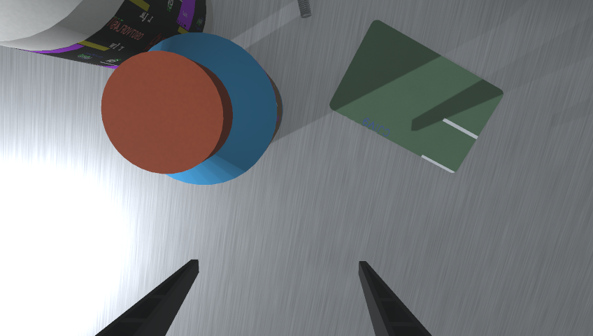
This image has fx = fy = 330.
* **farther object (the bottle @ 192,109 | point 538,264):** point 538,264
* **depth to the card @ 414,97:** 0.187 m
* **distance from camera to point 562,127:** 0.192 m
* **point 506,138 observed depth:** 0.193 m
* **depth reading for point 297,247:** 0.205 m
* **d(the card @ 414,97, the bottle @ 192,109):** 0.144 m
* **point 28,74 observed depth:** 0.184 m
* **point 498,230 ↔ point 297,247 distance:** 0.125 m
